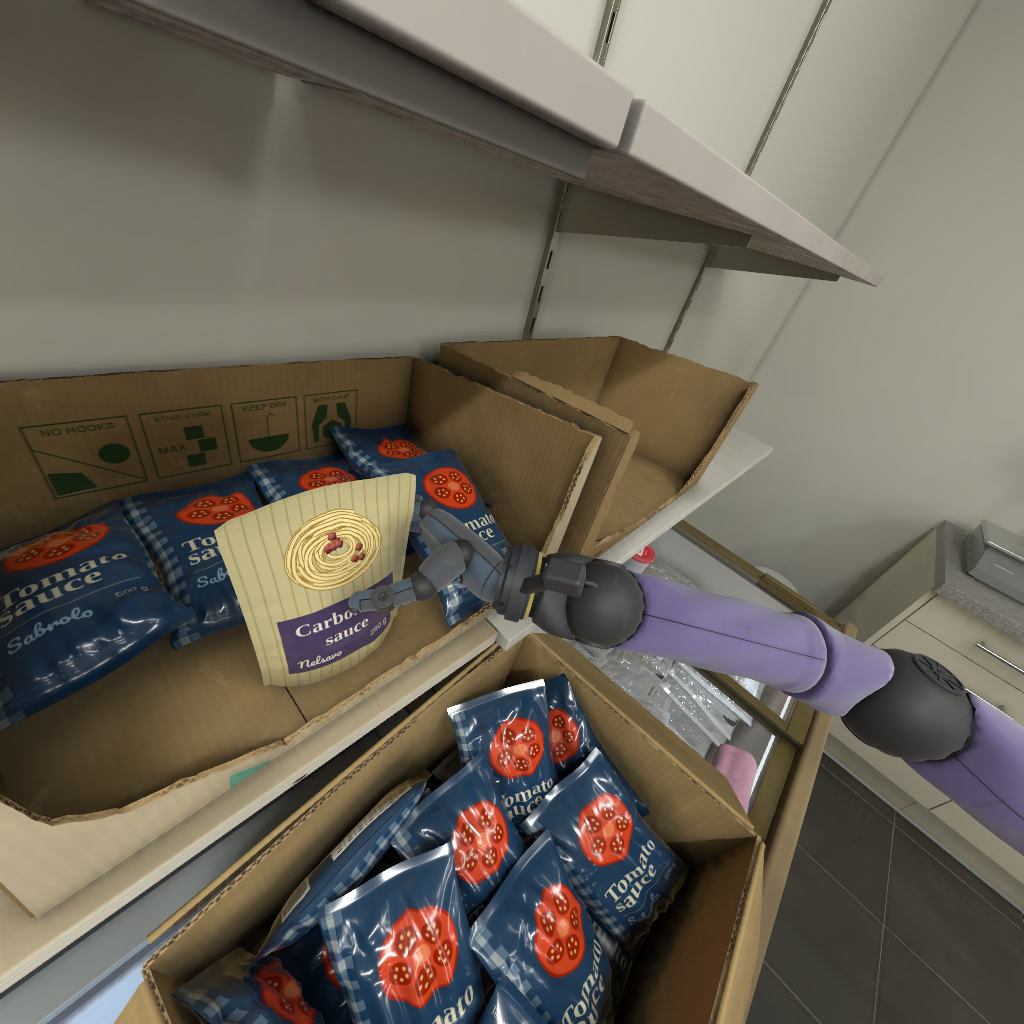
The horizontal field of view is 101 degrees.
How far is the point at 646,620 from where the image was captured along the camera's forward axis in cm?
34.6

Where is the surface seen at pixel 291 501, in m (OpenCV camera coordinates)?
(-0.144, -0.007, 0.275)

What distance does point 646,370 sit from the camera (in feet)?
2.624

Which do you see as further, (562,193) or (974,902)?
(974,902)

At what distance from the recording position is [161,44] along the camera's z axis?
297mm

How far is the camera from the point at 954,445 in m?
1.602

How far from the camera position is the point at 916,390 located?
5.340 ft

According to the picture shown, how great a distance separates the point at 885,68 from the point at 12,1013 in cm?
228.7

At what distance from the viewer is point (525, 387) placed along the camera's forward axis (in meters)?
0.475

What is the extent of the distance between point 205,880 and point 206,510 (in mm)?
412

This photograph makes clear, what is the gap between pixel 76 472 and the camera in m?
0.387

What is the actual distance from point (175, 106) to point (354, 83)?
33.9 centimetres

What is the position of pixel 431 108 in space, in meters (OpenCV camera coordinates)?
(-0.027, -0.133, 0.139)

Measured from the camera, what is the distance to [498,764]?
484mm

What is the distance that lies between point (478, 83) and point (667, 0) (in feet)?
2.309

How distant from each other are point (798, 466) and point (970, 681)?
3.260ft

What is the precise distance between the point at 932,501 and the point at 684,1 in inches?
76.75

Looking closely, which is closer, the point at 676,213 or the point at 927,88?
the point at 676,213

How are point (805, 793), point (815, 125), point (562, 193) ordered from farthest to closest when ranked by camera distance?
point (815, 125)
point (805, 793)
point (562, 193)

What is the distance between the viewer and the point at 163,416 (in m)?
0.410

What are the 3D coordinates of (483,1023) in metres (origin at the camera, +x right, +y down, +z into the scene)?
(-0.024, 0.437, 0.359)

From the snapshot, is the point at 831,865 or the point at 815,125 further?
the point at 831,865

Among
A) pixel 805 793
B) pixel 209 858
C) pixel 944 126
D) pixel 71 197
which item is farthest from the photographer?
pixel 944 126
